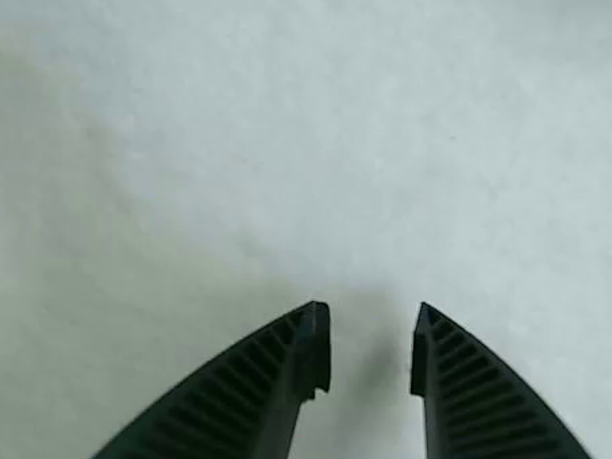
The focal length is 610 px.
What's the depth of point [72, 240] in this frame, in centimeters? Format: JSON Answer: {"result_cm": 14.2}
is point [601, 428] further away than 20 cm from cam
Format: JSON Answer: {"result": false}
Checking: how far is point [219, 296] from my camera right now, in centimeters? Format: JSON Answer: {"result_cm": 13.7}
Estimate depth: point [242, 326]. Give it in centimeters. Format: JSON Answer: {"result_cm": 13.6}
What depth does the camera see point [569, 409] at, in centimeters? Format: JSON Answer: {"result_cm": 12.5}
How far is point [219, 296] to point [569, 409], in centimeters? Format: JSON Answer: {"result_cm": 7.9}
